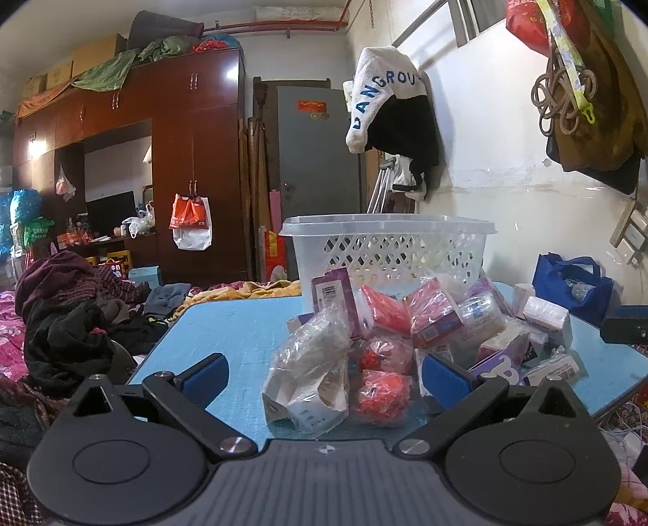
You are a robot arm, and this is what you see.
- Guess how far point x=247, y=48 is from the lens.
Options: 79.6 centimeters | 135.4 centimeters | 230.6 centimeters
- 230.6 centimeters
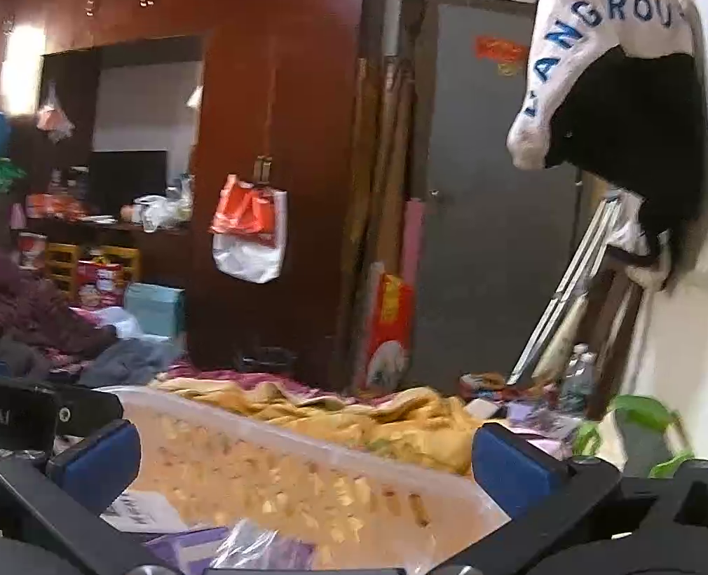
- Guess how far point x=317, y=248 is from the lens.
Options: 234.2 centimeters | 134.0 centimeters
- 234.2 centimeters
